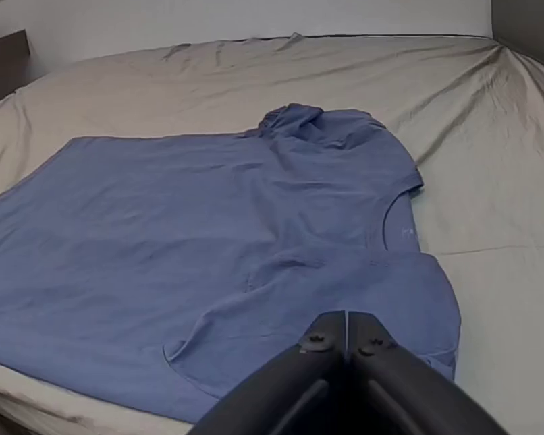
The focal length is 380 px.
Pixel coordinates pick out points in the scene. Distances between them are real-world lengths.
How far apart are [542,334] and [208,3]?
5.252ft

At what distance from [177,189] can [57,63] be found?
1709mm

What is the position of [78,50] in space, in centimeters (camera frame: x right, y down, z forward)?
(-99.4, -76.9, 164.8)

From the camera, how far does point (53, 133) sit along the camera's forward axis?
2.689 feet

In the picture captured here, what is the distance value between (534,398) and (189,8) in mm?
1679

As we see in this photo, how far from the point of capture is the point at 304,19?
4.542ft

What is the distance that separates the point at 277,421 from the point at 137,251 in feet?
1.274

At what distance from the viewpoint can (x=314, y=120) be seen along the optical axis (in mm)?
618

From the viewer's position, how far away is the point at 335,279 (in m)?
0.341

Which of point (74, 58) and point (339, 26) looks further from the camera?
point (74, 58)

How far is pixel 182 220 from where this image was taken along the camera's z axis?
0.468 meters

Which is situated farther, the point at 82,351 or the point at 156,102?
the point at 156,102

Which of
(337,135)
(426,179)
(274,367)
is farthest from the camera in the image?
(337,135)

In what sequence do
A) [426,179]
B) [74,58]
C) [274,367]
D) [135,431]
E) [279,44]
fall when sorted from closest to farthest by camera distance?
[274,367] → [135,431] → [426,179] → [279,44] → [74,58]

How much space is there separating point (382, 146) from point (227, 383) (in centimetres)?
38.3

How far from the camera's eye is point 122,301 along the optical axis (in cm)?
36.1

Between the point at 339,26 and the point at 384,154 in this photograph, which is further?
the point at 339,26

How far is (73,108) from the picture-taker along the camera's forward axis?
3.182ft

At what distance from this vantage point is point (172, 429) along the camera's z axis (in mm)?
246

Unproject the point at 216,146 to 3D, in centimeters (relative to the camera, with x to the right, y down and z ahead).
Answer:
(-9.3, -11.5, 63.1)

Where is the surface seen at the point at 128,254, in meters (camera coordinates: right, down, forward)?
(-0.163, 0.045, 0.424)

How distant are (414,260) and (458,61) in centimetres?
82.8

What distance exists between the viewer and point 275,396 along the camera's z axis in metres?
0.075
